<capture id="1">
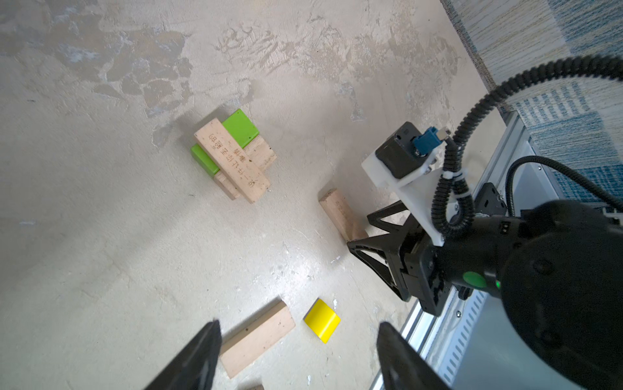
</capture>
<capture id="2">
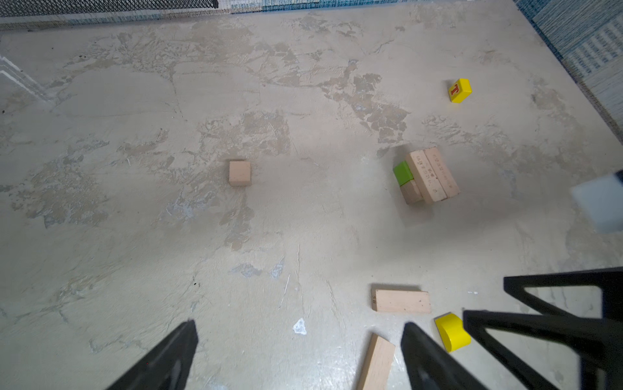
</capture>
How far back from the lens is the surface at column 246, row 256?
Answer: About 0.295 m.
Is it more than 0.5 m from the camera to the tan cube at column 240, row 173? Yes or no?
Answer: No.
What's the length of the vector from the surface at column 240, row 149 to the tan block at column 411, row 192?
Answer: About 0.272 m.
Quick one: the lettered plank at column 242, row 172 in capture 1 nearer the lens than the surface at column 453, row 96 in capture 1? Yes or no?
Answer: Yes.
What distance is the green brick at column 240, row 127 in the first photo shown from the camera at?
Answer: About 0.215 m.
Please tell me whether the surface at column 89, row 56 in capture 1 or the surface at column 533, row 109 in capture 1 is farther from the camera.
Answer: The surface at column 533, row 109 in capture 1.
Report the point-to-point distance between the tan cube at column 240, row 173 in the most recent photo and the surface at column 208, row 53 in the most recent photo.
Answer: About 0.242 m.
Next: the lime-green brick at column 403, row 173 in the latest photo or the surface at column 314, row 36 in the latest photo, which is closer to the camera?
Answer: The lime-green brick at column 403, row 173 in the latest photo.
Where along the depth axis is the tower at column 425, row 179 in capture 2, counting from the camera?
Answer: About 0.314 m.
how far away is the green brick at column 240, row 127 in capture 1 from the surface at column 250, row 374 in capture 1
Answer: About 0.236 m.
